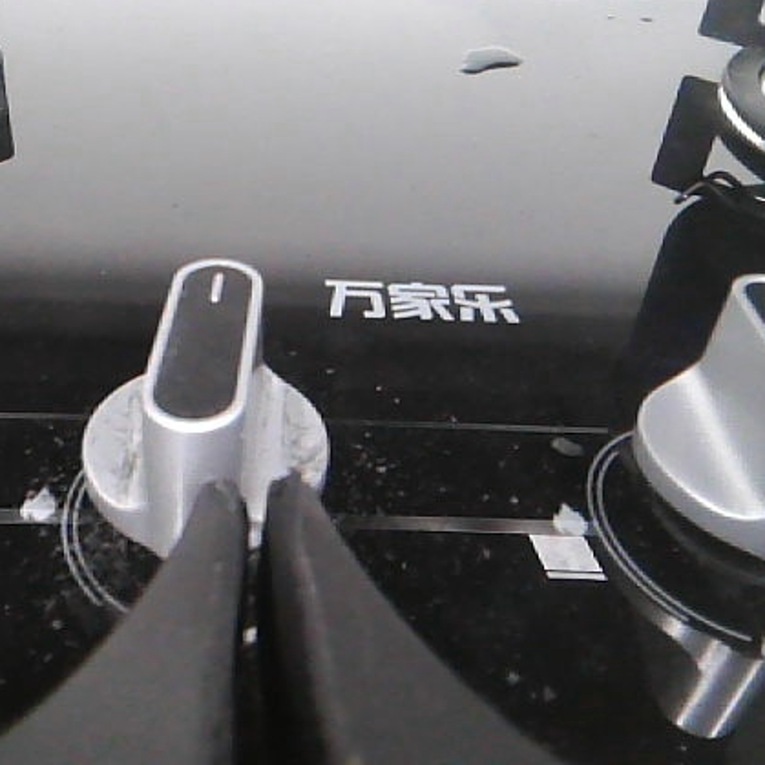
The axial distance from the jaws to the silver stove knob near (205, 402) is 0.018 m.
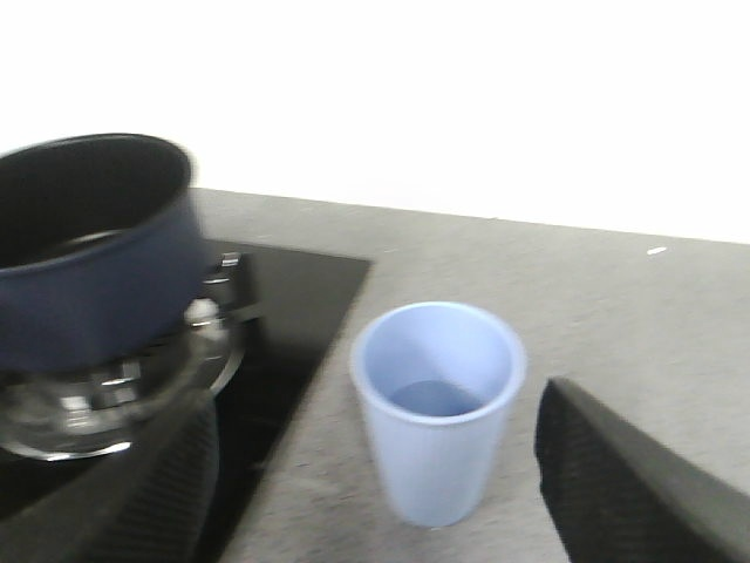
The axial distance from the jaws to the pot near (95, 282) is 0.197 m.
